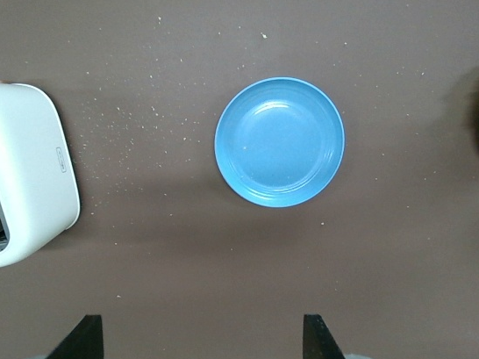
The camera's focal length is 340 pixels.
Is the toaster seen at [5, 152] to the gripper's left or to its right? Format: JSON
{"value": "left"}
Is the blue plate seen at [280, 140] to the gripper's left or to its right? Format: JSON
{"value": "right"}
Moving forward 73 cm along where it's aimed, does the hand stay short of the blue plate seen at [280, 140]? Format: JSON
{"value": false}
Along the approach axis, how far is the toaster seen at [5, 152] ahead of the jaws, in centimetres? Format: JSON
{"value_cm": 22.6}
